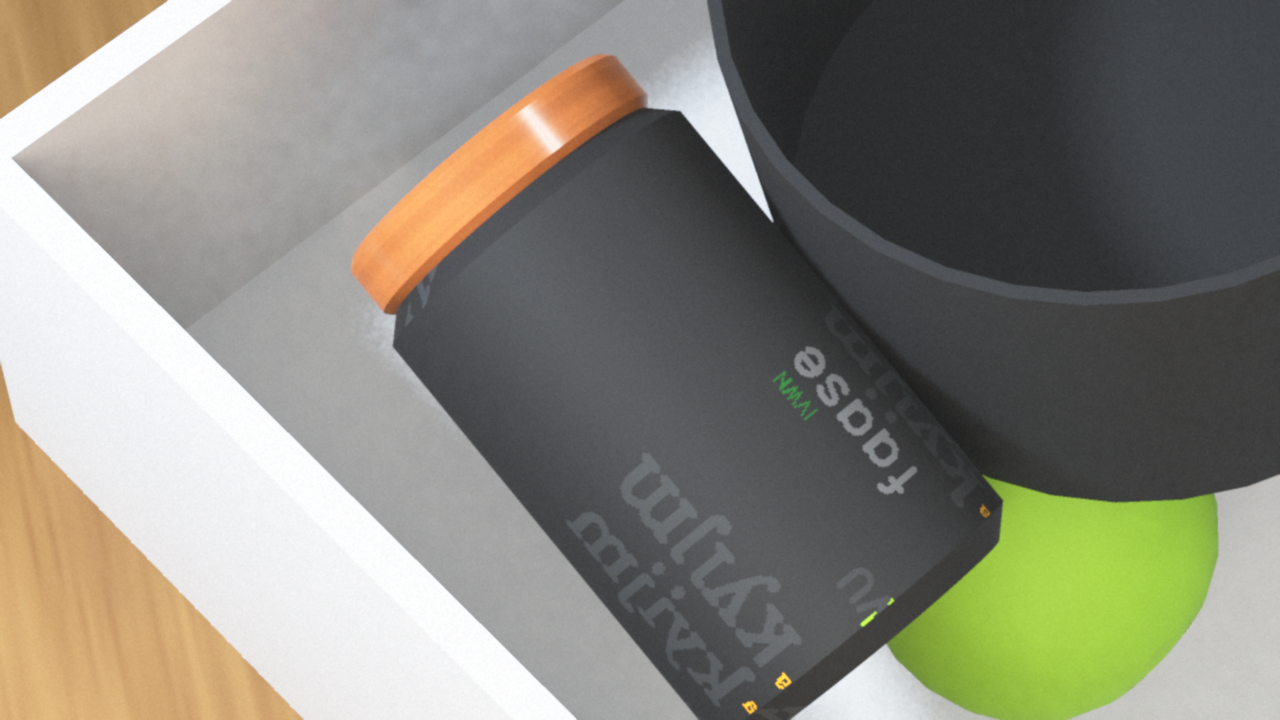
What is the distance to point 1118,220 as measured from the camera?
836 mm

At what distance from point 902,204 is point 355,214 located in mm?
163

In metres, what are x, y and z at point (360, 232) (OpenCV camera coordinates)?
(-0.071, -0.032, 0.940)

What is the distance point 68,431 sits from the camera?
2.882 feet

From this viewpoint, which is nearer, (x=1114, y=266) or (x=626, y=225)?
(x=626, y=225)

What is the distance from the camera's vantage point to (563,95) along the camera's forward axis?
764 millimetres

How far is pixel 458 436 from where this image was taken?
0.911m

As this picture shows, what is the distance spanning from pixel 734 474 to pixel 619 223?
2.23 inches

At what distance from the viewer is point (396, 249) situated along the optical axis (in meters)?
0.766

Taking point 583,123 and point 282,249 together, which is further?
point 282,249

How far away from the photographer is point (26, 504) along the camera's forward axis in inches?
35.50

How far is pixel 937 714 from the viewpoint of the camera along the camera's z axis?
2.876ft

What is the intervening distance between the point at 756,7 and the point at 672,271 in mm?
84

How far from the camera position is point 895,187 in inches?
33.47

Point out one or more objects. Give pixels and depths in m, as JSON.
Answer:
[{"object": "jar", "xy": [675, 396], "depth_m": 0.750}]

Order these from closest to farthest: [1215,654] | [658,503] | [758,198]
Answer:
[658,503] < [1215,654] < [758,198]

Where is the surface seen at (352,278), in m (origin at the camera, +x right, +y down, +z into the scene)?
(-0.073, -0.021, 0.933)

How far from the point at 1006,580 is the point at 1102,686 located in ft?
0.126
